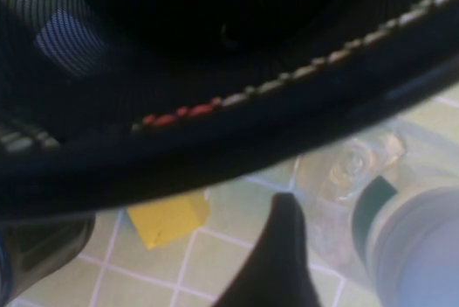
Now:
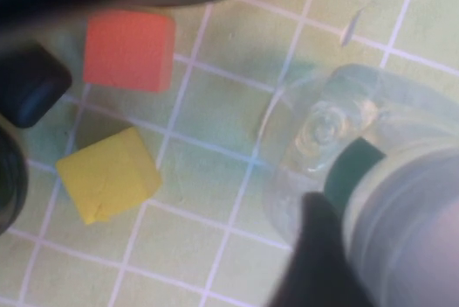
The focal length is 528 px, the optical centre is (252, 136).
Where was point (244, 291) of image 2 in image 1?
hidden
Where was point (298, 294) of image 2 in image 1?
on the gripper
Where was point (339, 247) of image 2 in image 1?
on the gripper
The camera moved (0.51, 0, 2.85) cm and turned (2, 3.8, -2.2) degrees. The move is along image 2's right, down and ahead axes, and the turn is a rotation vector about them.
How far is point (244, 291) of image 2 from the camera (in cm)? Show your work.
Match in image 1: hidden, so can't triangulate
Depth by eye ~ 29.0 cm
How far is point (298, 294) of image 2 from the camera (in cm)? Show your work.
Match in image 1: it moves with the camera, so can't triangulate
Depth by eye ~ 7.7 cm
